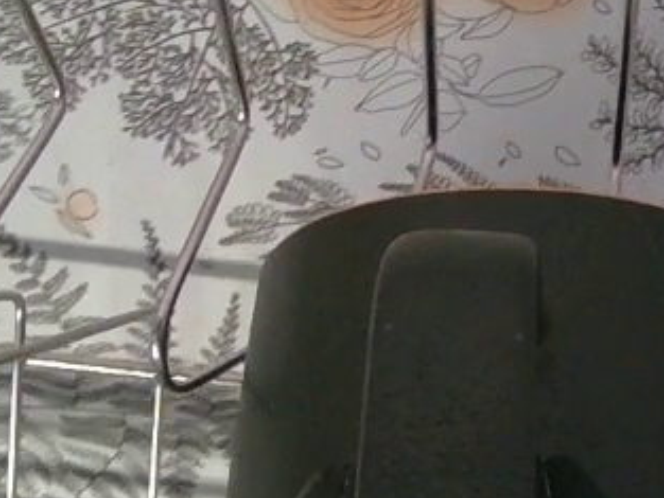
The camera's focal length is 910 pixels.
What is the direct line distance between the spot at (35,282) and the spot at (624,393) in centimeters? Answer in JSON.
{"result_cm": 17}
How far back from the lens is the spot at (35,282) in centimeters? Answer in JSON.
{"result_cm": 23}
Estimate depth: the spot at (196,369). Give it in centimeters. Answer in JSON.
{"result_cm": 23}
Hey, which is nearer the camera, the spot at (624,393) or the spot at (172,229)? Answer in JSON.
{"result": "spot at (624,393)"}
